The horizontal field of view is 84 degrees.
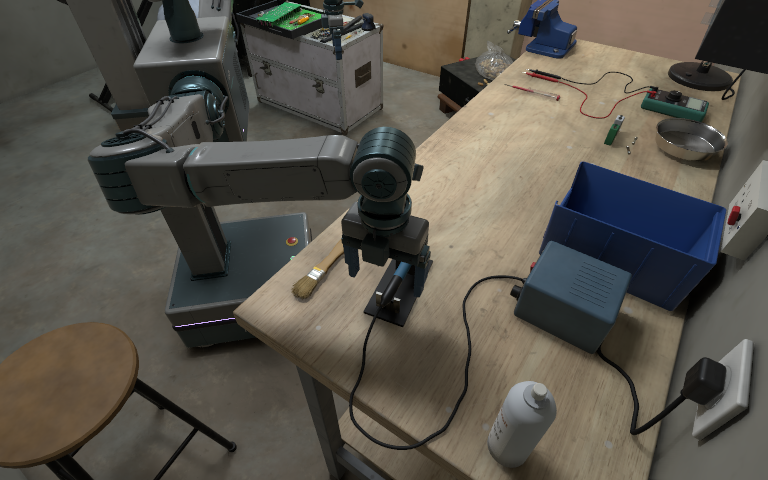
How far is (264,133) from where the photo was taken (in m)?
2.719

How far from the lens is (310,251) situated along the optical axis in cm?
79.7

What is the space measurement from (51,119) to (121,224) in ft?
4.500

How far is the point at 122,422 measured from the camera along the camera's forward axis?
4.740ft

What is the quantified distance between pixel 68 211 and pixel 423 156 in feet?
6.879

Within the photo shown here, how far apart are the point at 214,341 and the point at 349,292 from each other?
1090 mm

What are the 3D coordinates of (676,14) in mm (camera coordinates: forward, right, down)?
(2440, 1679, -1294)

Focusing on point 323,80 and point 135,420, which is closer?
point 135,420

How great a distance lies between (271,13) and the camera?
8.032ft

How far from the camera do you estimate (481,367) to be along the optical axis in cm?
63.1

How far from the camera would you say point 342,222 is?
1.860 ft

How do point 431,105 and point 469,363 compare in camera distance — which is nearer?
point 469,363

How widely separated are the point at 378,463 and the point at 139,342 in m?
1.099

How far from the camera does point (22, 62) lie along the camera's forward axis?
9.879ft

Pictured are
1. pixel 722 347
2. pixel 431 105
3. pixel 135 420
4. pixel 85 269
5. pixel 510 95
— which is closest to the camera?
pixel 722 347

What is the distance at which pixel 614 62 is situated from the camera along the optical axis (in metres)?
1.378

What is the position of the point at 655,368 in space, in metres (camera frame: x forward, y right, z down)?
(0.629, 0.402, 0.190)

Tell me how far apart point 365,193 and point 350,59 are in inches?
85.32

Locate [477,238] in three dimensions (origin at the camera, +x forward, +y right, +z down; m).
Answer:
(0.819, 0.180, -0.003)

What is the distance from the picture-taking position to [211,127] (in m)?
0.929

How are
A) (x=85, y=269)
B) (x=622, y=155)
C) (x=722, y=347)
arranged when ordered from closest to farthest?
(x=722, y=347) → (x=622, y=155) → (x=85, y=269)

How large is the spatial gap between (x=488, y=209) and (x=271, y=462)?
107.5 cm

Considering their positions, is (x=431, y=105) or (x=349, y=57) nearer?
(x=349, y=57)
